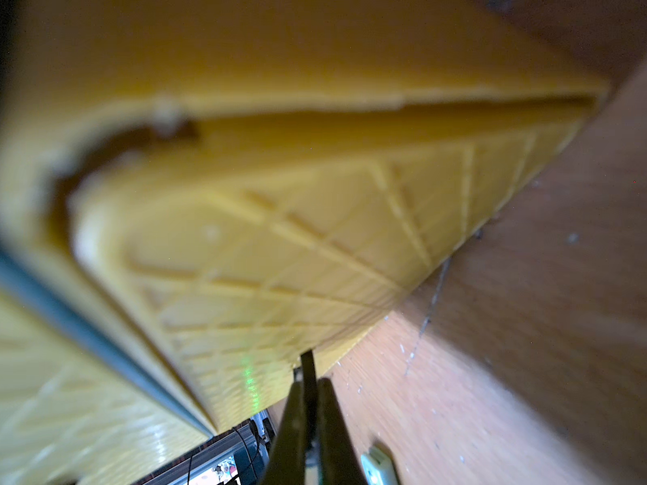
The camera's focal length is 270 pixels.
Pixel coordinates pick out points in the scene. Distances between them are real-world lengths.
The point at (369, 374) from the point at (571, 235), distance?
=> Close to 104 mm.
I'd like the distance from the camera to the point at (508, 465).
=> Estimated at 82 mm.
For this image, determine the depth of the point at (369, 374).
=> 136 mm.
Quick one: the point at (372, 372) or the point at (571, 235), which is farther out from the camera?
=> It would be the point at (372, 372).
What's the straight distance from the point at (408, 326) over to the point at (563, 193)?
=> Close to 62 mm.
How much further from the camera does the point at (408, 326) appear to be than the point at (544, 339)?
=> Around 38 mm deeper.
